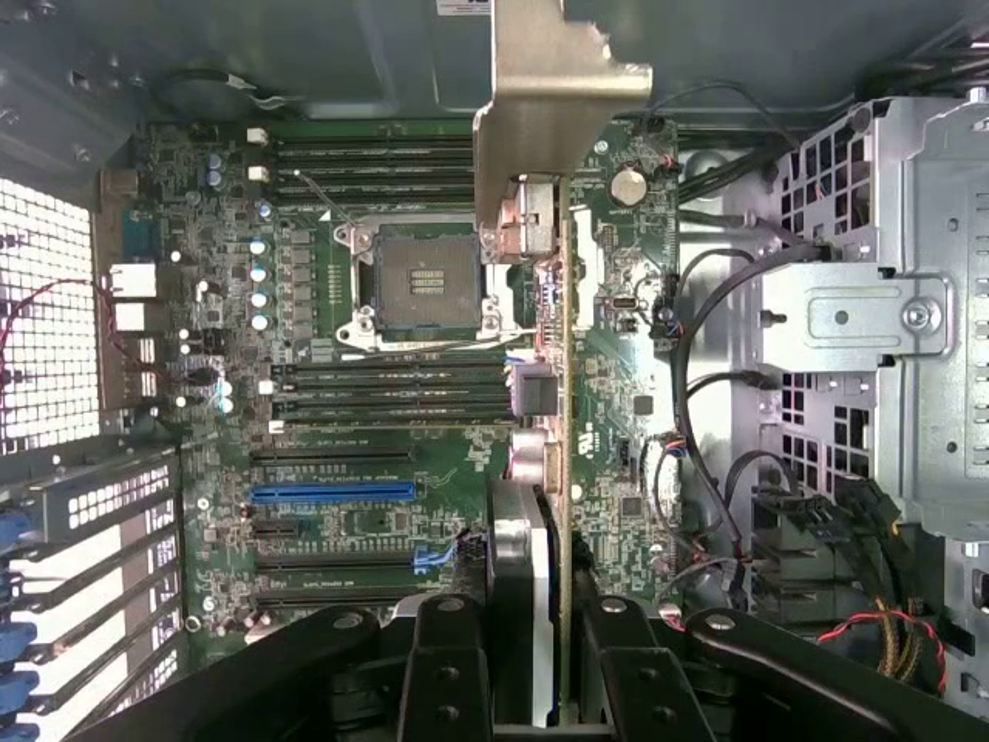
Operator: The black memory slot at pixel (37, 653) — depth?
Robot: Its depth is about 9.2 inches.
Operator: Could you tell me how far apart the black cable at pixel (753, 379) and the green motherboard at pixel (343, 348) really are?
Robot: Roughly 9.4 inches.
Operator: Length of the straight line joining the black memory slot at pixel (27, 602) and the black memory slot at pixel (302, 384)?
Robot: About 6.0 inches apart.
